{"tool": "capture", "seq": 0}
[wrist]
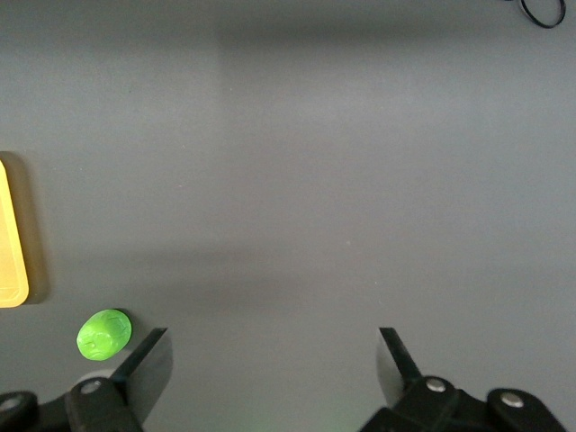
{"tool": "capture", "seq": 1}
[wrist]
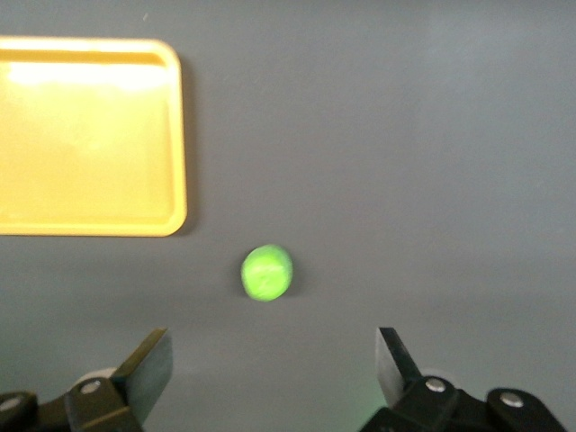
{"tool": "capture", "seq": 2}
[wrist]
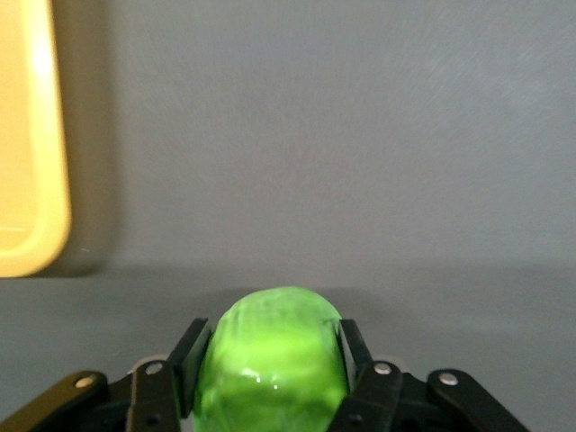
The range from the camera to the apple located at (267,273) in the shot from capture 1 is 48.2 centimeters.
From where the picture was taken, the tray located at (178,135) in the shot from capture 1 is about 48.1 centimeters away.
